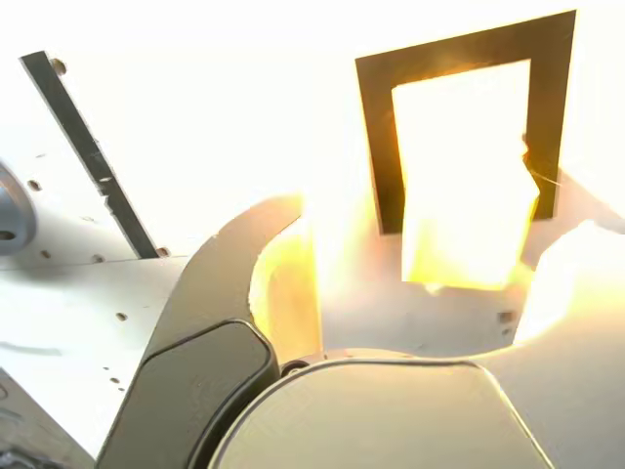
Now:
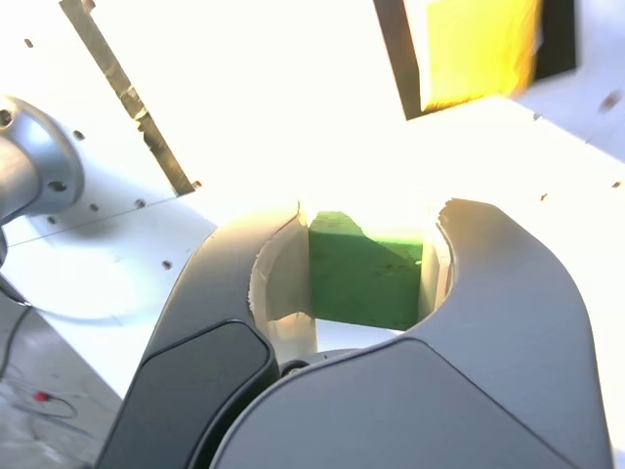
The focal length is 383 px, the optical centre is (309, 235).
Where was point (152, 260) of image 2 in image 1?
[106, 310]
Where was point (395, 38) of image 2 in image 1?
[384, 161]
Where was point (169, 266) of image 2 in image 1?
[124, 318]
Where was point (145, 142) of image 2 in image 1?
[107, 205]
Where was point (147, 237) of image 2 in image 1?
[103, 289]
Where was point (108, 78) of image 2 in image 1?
[71, 138]
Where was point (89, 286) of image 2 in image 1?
[34, 322]
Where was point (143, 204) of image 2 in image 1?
[101, 260]
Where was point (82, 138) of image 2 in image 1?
[38, 189]
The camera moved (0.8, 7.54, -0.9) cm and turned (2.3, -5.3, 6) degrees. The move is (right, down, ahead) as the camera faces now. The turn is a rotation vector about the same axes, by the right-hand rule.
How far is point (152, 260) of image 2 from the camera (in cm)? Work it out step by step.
In image 1: (106, 310)
Lens distortion: small
With the camera's turn undone = (106, 310) rotated by (-2.3, 5.3, -6) degrees = (157, 341)
Disparity in y = 341 − 260 = 81 px
Pixels from centre = 341 − 235 = 106 px
Depth = (focal length × move down − pixels from centre × move ahead) ÷ disparity = (383 × 7.54 − 106 × (-0.9)) ÷ 81 = (2887.82 − (-95.4)) ÷ 81 = 2983.22 ÷ 81 = 36.8 cm
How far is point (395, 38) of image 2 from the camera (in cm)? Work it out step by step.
In image 1: (384, 161)
Lens distortion: small
With the camera's turn undone = (384, 161) rotated by (-2.3, 5.3, -6) degrees = (413, 166)
Disparity in y = 166 − 38 = 128 px
Pixels from centre = 166 − 235 = -69 px
Depth = (focal length × move down − pixels from centre × move ahead) ÷ disparity = (383 × 7.54 − (-69) × (-0.9)) ÷ 128 = (2887.82 − 62.1) ÷ 128 = 2825.72 ÷ 128 = 22.1 cm
